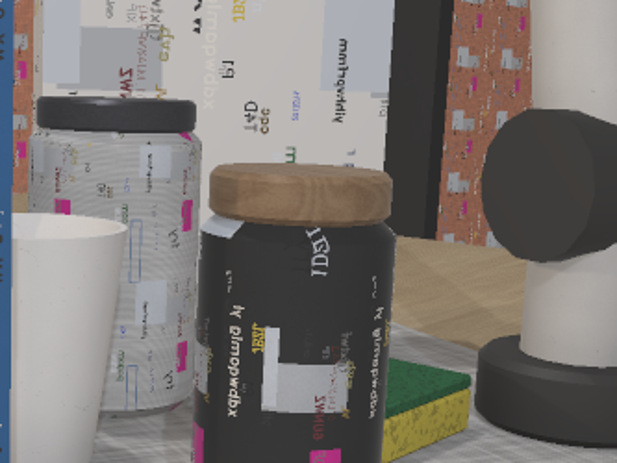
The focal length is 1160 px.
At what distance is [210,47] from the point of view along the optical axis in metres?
0.66

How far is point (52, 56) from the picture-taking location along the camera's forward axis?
2.081ft

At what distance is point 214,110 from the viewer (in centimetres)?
66.7

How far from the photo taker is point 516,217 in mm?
572

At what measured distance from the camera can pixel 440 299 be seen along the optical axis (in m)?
0.93

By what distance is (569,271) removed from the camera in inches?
22.25

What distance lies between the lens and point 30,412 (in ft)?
1.48
